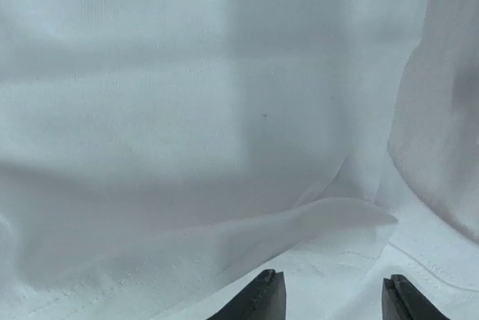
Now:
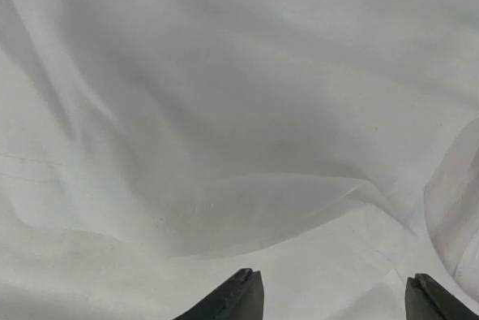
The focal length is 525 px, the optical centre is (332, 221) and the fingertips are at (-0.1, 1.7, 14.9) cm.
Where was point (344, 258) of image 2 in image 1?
[307, 271]
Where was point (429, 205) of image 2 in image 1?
[408, 170]
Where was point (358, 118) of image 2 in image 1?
[239, 114]
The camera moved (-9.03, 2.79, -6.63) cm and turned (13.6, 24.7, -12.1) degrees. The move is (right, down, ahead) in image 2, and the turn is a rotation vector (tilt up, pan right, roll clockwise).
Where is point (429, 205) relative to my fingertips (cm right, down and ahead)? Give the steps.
Match in image 1: (408, 170)
Lens distortion: small
With the camera's turn undone = (408, 170) rotated by (-13.6, -24.7, 12.1) degrees = (173, 289)
Parallax in x = 173 - 429 = -256 px
Pixels from centre = 173 - 332 = -159 px
Depth = (focal length * move right - pixels from centre * move ahead) / parallax = (525 * (-9.03) - (-159) * (-6.63)) / (-256) = (-4740.75 - 1054.17) / (-256) = -5794.92 / (-256) = 22.6 cm
Right of the camera = (x - centre x) * depth / focal length = (429 - 332) * 22.6 / 525 = 4.2 cm
Down from the camera = (y - centre y) * depth / focal length = (205 - 221) * 22.6 / 525 = -0.7 cm
From the fingertips = (right, down, depth) - fingertips = (4.2, -0.7, 22.6) - (-0.1, 1.7, 14.9) = (4.3, -2.4, 7.7) cm
If I closed now, would that point be between the fingertips? no
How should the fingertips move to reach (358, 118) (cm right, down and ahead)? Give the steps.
Match in image 1: (239, 114)
Lens distortion: small
With the camera's turn undone = (239, 114) rotated by (-13.6, -24.7, 12.1) degrees = (-8, 187)
Parallax in x = -8 - 358 = -366 px
Pixels from centre = -8 - 332 = -340 px
Depth = (focal length * move right - pixels from centre * move ahead) / parallax = (525 * (-9.03) - (-340) * (-6.63)) / (-366) = (-4740.75 - 2254.2) / (-366) = -6994.95 / (-366) = 19.1 cm
Right of the camera = (x - centre x) * depth / focal length = (358 - 332) * 19.1 / 525 = 0.9 cm
Down from the camera = (y - centre y) * depth / focal length = (118 - 221) * 19.1 / 525 = -3.7 cm
From the fingertips = (right, down, depth) - fingertips = (0.9, -3.7, 19.1) - (-0.1, 1.7, 14.9) = (1.0, -5.4, 4.2) cm
If I closed now, would that point be between the fingertips? no
